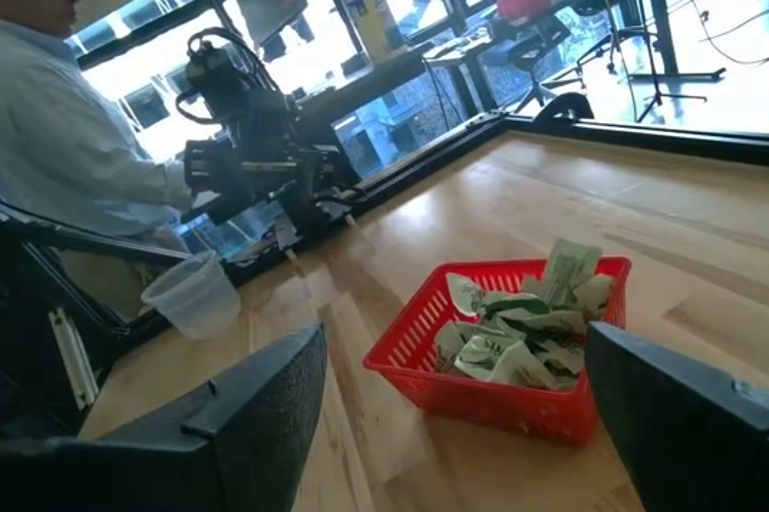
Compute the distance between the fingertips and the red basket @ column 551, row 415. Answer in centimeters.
16.2 centimeters
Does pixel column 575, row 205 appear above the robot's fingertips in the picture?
yes
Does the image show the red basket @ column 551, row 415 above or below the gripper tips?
below
